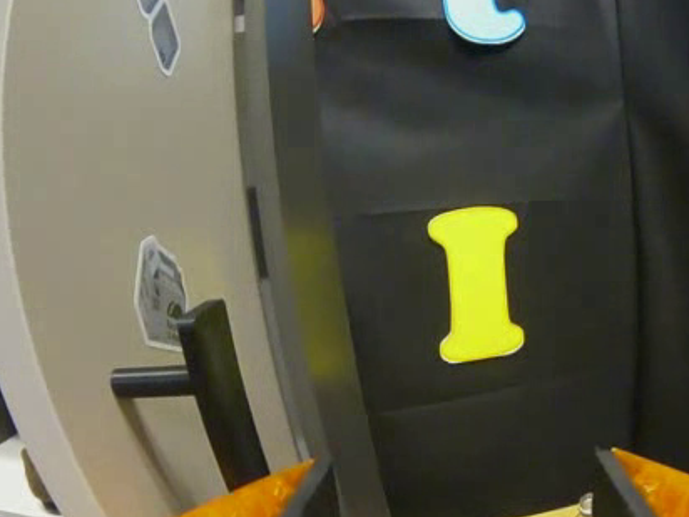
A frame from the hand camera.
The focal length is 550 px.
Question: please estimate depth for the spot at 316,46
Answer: Roughly 36.1 in.

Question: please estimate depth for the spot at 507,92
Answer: Roughly 36.9 in.

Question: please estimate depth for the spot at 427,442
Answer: Roughly 39.1 in.

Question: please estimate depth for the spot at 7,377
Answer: Roughly 4.7 in.

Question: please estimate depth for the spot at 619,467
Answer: Roughly 4.6 in.

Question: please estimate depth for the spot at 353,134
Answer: Roughly 36.8 in.

